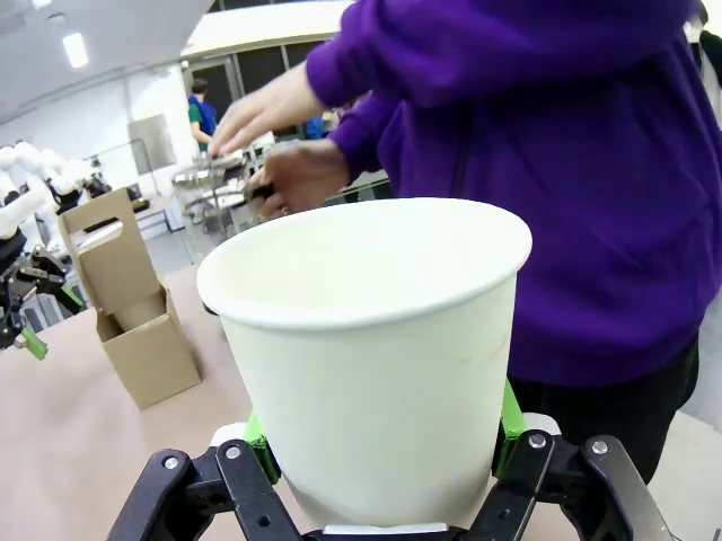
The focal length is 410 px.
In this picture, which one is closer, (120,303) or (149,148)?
(120,303)

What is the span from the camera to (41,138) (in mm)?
4296

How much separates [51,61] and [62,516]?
15.749 ft

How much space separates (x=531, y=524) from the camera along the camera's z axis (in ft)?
0.681

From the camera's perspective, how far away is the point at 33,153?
5.048ft

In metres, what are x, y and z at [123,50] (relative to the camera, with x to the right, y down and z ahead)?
(-2.847, -2.758, 3.786)

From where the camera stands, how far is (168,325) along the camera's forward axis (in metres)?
0.389

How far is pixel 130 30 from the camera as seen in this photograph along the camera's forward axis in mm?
3262

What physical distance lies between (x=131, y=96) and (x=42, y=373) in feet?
19.336

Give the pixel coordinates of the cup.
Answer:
(379, 337)

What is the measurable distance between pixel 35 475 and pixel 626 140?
0.607 metres

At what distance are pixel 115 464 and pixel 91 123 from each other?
6.139 m

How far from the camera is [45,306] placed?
166.5cm

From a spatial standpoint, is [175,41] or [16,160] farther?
[175,41]

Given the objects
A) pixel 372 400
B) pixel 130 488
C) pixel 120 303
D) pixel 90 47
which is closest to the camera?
pixel 372 400

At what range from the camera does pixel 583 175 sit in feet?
0.788

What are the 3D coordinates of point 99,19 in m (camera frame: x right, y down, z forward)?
(-2.352, -2.347, 2.608)

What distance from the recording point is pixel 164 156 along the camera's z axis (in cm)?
535.0
